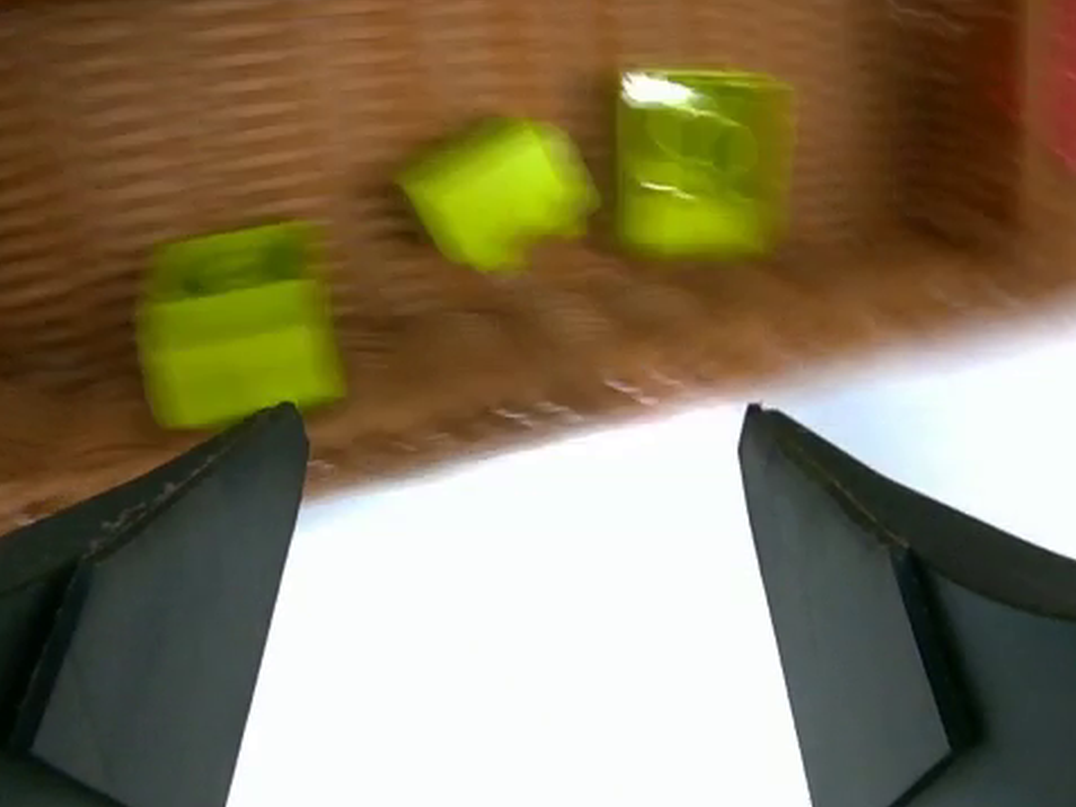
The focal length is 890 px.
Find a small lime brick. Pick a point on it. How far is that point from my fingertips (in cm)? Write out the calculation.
Where the fingertips would meet: pixel (518, 426), depth ≈ 14.9 cm
Small lime brick: pixel (237, 332), depth ≈ 17.4 cm
Ahead = object depth − fingertip depth = 17.4 − 14.9 = 2.5 cm
Right of the fingertips ≈ -5.7 cm
Down from the fingertips ≈ -1.5 cm
Total distance = √(ahead² + right² + down²) = √(2.5² + (-5.7)² + (-1.5)²) = 6.4 cm
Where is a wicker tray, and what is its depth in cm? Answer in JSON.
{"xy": [152, 10], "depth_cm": 19.3}
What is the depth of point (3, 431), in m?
0.182
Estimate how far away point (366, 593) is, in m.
0.255
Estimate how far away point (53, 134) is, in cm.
19.5
